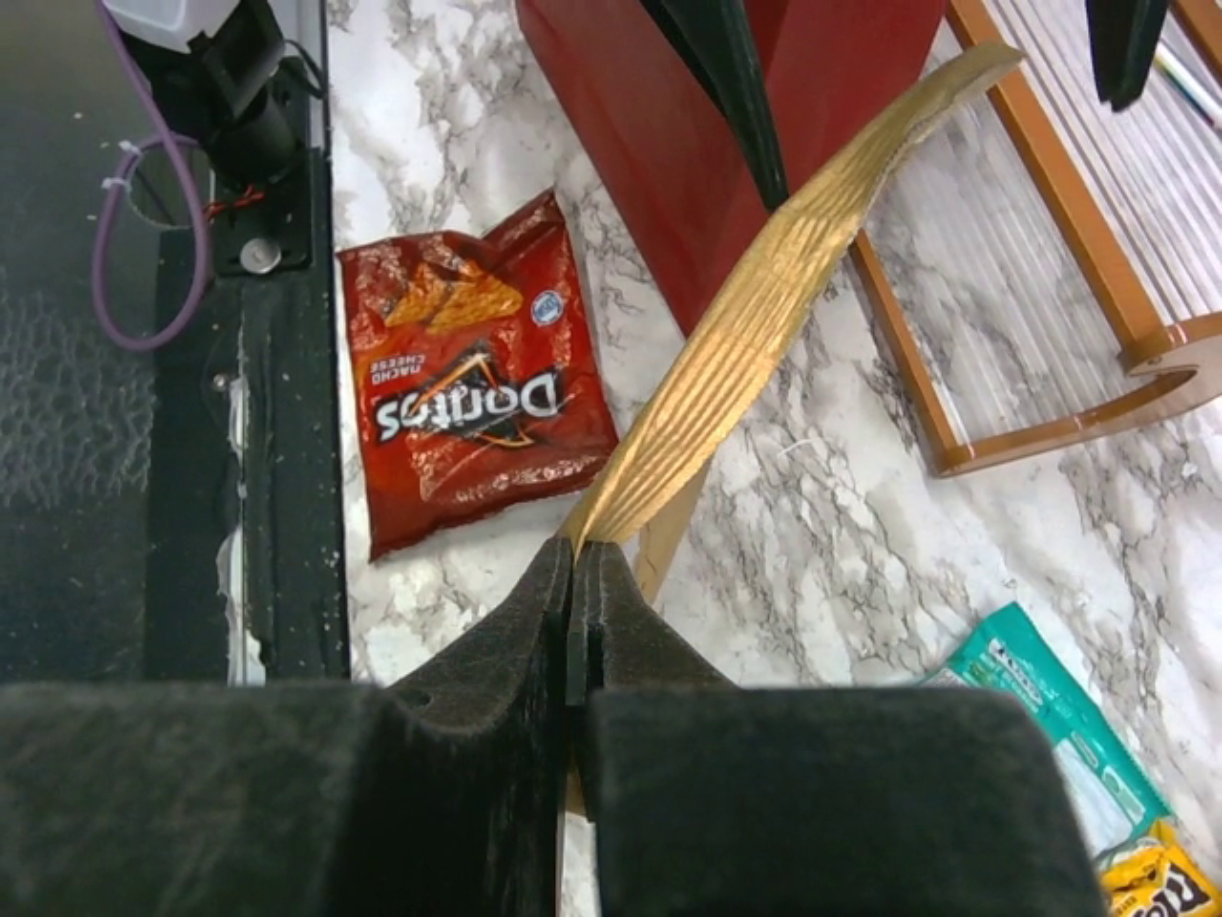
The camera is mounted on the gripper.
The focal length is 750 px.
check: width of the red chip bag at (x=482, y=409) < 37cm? Yep
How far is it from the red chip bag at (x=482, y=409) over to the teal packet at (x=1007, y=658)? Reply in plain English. The straight-line distance between the red chip bag at (x=482, y=409) and the teal packet at (x=1007, y=658) is 35.1cm.
